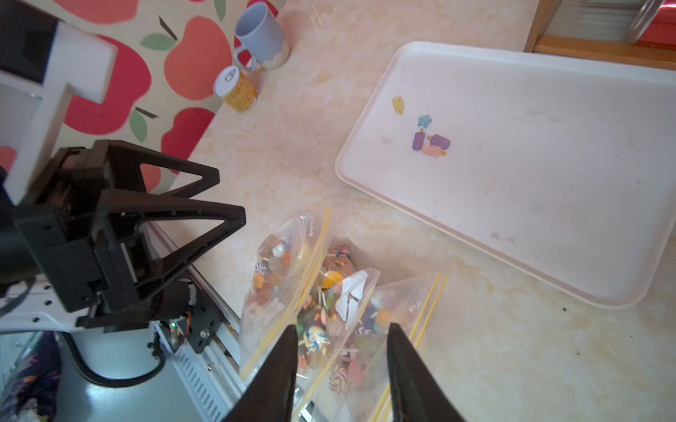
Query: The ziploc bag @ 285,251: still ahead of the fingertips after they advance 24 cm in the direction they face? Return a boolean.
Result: False
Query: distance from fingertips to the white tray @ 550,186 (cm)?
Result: 32.8 cm.
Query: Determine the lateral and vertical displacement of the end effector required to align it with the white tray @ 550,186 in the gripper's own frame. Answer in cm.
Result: 25.5 cm right / 2.4 cm down.
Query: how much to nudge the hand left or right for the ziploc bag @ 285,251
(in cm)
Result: 7.2 cm left.
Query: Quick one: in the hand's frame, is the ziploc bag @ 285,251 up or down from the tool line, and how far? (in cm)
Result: 9.9 cm down.
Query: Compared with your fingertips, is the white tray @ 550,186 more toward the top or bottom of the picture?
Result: Top.
